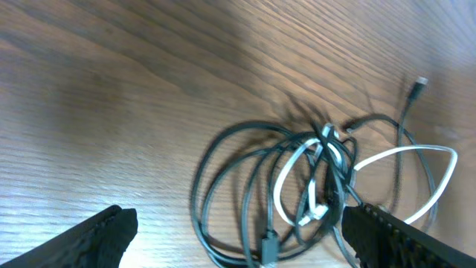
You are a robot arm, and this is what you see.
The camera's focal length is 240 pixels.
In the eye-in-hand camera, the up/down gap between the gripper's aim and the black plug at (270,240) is 0.095 meters down.
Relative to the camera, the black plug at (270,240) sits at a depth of 0.200 meters.
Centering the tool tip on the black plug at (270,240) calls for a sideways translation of 0.026 meters right.
